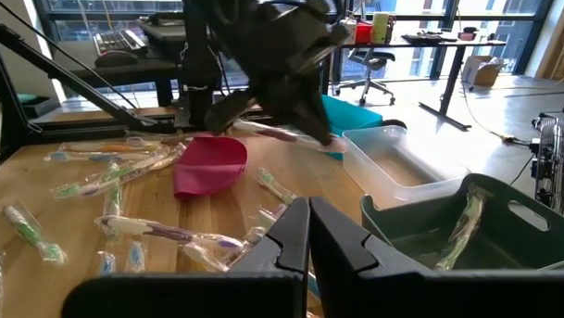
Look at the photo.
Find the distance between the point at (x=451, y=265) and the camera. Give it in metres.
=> 0.327 metres.
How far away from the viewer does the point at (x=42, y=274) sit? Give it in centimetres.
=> 33.1 centimetres.
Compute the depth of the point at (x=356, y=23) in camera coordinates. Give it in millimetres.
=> 2199 millimetres.
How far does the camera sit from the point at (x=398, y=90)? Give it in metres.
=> 3.834 metres.
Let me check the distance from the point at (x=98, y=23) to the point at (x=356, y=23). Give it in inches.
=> 100.9 inches.
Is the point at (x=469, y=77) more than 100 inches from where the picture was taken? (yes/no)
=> Yes.
